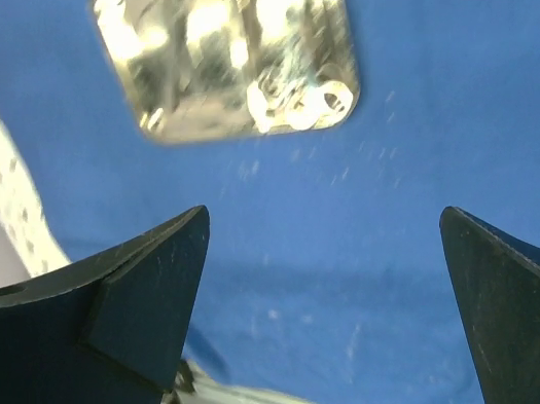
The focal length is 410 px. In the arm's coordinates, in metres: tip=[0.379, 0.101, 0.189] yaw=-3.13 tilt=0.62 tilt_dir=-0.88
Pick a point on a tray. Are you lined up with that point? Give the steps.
Tray: pixel (228, 28)
Going straight down, the gripper lands at: (424, 103)
Error right in the picture ≈ -0.163 m
Error up in the picture ≈ 0.048 m
Picture right, in the arm's axes = (cos(yaw), sin(yaw)) = (cos(-3.13), sin(-3.13)) = (-1.000, -0.012)
Picture up, in the arm's axes = (-sin(yaw), cos(yaw)) = (0.012, -1.000)
Move = error right * picture right + error up * picture up = -0.163 * (-1.000, -0.012) + 0.048 * (0.012, -1.000) = (0.164, -0.046) m
Target = tip + move = (0.379, 0.101) + (0.164, -0.046) = (0.543, 0.055) m
Length of the move = sqrt(0.164^2 + (-0.046)^2) = 0.170 m
Lined up (within 0.02 m)? 0.170 >= 0.02, so no
